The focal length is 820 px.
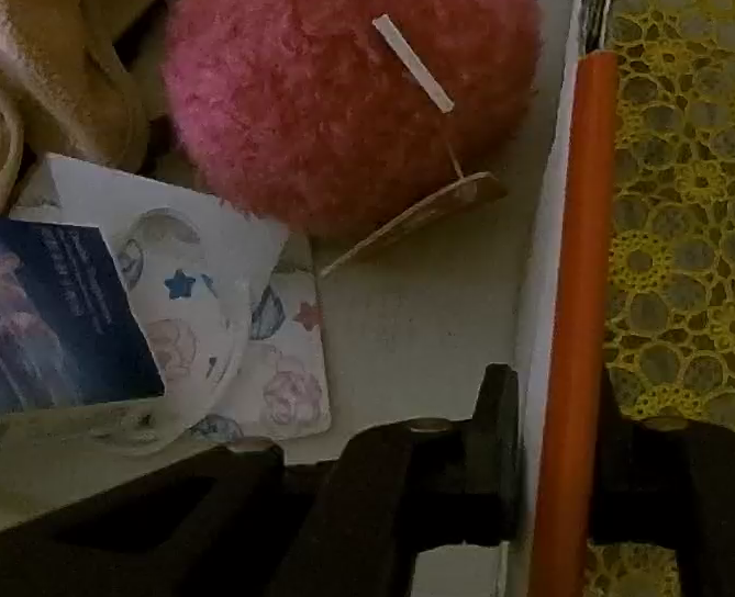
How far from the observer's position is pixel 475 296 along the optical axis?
7.83 inches

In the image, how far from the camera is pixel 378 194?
0.574 feet

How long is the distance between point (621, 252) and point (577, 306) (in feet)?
0.444

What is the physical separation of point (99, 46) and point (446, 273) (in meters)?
0.118

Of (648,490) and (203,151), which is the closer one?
(648,490)

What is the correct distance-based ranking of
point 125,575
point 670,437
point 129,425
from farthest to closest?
point 129,425, point 670,437, point 125,575

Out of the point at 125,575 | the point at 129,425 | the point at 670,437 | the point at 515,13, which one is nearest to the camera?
the point at 125,575

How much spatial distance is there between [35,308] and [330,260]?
0.075 meters

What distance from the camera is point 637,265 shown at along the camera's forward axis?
8.87 inches

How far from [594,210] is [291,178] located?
8.7cm

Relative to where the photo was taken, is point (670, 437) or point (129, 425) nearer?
point (670, 437)

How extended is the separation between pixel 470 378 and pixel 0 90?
0.154m

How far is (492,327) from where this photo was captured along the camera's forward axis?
0.196 m

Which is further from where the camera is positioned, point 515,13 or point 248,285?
point 248,285

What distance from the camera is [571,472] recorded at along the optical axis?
8.9cm

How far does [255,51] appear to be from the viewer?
0.555 feet

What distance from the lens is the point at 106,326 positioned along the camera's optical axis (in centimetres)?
18.4

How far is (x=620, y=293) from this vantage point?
0.731 feet

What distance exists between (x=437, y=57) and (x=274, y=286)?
7.1 cm

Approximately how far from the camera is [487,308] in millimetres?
198

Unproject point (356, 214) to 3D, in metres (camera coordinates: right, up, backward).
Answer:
(-0.002, 0.018, -0.177)

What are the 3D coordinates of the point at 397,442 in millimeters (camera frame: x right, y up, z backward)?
(3, -17, -95)

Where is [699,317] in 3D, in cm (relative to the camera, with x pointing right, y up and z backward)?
(9.3, -0.7, -21.8)
